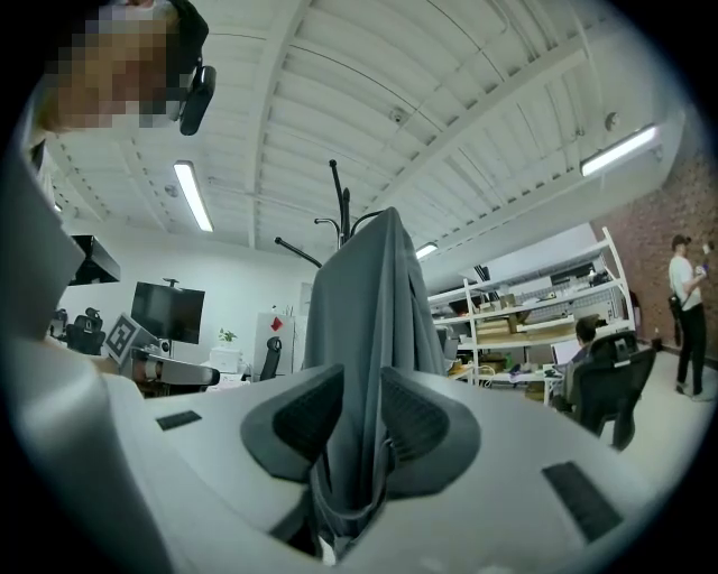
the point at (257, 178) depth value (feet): 5.1
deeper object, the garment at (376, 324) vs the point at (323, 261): point at (323, 261)
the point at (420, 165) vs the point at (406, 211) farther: point at (406, 211)
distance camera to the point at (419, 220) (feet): 8.0
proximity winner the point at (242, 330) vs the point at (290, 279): point at (242, 330)
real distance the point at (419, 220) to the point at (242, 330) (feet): 10.9
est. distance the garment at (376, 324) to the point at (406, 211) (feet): 7.8
